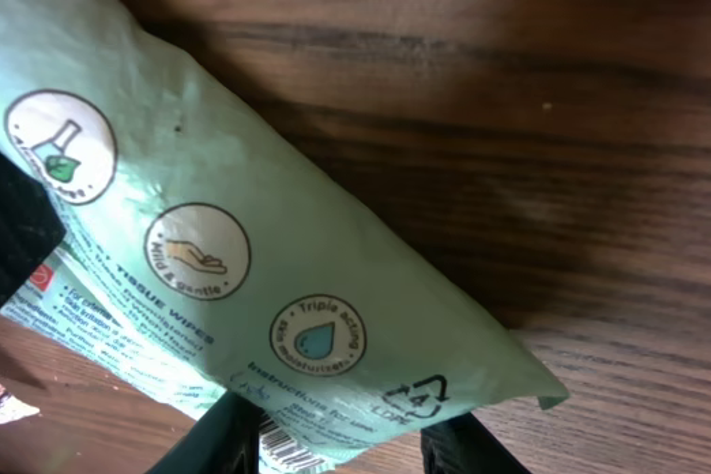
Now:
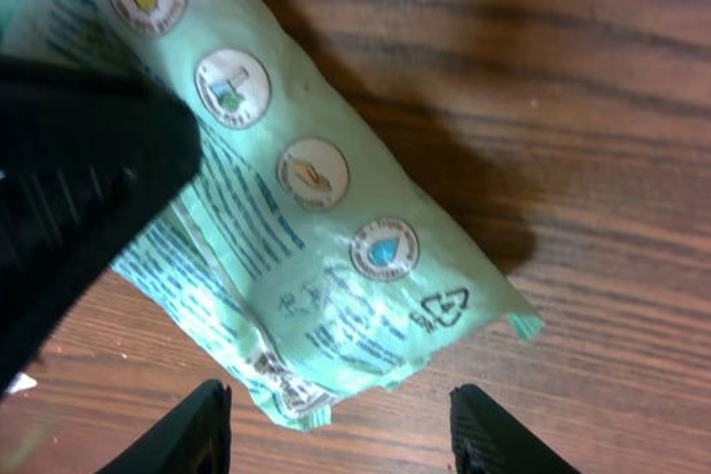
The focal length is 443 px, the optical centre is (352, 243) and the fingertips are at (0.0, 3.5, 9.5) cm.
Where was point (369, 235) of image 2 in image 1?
[291, 324]
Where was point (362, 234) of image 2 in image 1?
[282, 323]
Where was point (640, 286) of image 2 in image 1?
out of view
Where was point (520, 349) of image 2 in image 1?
[551, 411]
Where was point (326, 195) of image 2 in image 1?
[221, 278]
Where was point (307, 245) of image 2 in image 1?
[215, 340]
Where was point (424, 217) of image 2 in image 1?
[374, 285]
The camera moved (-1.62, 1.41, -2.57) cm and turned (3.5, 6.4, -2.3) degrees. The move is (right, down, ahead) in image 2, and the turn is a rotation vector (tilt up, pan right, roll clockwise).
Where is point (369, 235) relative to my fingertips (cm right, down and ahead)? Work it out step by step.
In image 1: (291, 324)
Lens distortion: small
With the camera's turn undone = (291, 324) rotated by (-3.5, -6.4, 2.3) degrees = (234, 351)
Disparity in x = 234 - 369 = -135 px
Pixels from centre = 234 - 352 = -118 px
Depth = (focal length * move right - pixels from centre * move ahead) / disparity = (443 * (-1.62) - (-118) * (-2.57)) / (-135) = (-717.66 - 303.26) / (-135) = -1020.92 / (-135) = 7.6 cm
Right of the camera = (x - centre x) * depth / focal length = (369 - 352) * 7.6 / 443 = 0.3 cm
Down from the camera = (y - centre y) * depth / focal length = (235 - 243) * 7.6 / 443 = -0.1 cm
Offset = (right, down, depth) - fingertips = (0.3, -0.1, 7.6) - (0.0, 3.5, 9.5) = (0.3, -3.6, -1.9) cm
Between the fingers? no
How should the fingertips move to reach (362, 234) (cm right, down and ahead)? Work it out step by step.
In image 1: (282, 323)
Lens distortion: small
With the camera's turn undone = (282, 323) rotated by (-3.5, -6.4, 2.3) degrees = (225, 350)
Disparity in x = 225 - 362 = -137 px
Pixels from centre = 225 - 352 = -127 px
Depth = (focal length * move right - pixels from centre * move ahead) / disparity = (443 * (-1.62) - (-127) * (-2.57)) / (-137) = (-717.66 - 326.39) / (-137) = -1044.05 / (-137) = 7.6 cm
Right of the camera = (x - centre x) * depth / focal length = (362 - 352) * 7.6 / 443 = 0.2 cm
Down from the camera = (y - centre y) * depth / focal length = (234 - 243) * 7.6 / 443 = -0.2 cm
Offset = (right, down, depth) - fingertips = (0.2, -0.2, 7.6) - (0.0, 3.5, 9.5) = (0.2, -3.7, -1.9) cm
Between the fingers? no
